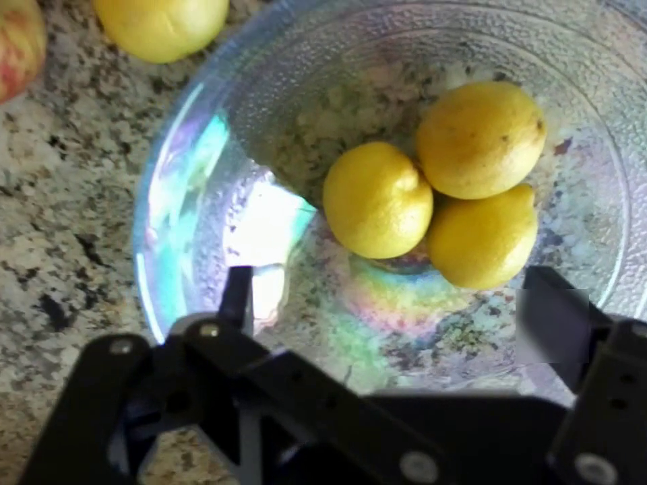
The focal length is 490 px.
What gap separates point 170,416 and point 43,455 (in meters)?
0.038

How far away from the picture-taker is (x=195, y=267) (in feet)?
0.896

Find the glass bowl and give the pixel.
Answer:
(645, 175)

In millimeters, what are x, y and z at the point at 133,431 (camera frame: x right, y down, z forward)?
(-41, 41, 105)

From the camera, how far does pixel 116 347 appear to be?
0.338 ft

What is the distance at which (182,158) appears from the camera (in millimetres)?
220

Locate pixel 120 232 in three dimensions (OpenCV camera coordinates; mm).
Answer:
(-141, -7, 337)

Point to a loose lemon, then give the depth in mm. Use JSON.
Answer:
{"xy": [164, 27], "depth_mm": 235}

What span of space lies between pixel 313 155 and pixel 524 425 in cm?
24.2

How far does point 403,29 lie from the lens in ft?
0.774

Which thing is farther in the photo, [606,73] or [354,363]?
[354,363]

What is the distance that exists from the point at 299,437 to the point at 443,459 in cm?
2.3

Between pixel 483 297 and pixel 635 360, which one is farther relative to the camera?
pixel 483 297

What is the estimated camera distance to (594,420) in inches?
3.23

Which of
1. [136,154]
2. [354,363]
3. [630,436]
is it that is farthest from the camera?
[354,363]

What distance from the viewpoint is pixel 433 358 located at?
0.374 meters

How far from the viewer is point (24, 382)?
15.51 inches

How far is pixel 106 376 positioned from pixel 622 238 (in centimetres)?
29.1

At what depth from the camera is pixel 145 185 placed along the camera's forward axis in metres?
0.214
